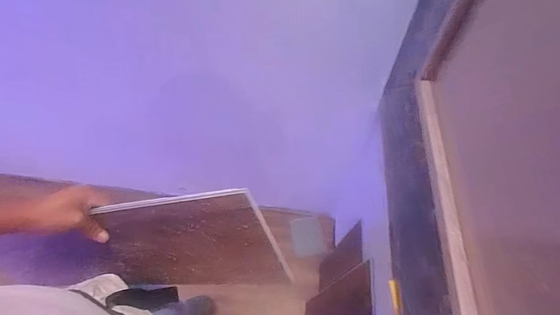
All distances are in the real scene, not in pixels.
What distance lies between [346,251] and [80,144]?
1.23m

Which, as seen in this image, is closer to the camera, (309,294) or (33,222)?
(33,222)

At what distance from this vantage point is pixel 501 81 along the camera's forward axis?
0.61m

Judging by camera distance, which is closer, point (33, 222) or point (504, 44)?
point (33, 222)

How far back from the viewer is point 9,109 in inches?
49.87

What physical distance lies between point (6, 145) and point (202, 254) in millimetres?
1413

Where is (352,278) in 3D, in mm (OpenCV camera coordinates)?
(241, 406, 1081)

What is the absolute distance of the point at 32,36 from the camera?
98.9 cm

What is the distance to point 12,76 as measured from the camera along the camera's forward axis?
1135mm

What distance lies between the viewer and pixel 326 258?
1.42 meters

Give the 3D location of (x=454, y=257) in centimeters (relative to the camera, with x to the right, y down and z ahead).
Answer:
(23.0, 13.2, 42.7)

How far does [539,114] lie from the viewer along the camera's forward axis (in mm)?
625

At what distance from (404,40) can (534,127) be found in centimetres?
32.2

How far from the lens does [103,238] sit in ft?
1.74

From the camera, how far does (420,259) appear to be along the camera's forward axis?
53.7 centimetres

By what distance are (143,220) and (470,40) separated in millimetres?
616

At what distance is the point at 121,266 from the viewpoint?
580 mm

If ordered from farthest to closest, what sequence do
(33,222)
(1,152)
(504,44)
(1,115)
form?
1. (1,152)
2. (1,115)
3. (504,44)
4. (33,222)

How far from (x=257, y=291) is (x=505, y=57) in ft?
3.87

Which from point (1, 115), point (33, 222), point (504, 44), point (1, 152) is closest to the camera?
point (33, 222)

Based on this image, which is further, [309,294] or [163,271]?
[309,294]

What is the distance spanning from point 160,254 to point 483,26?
654mm

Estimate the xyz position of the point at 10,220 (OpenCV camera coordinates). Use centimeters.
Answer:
(-38.0, 8.9, 45.6)
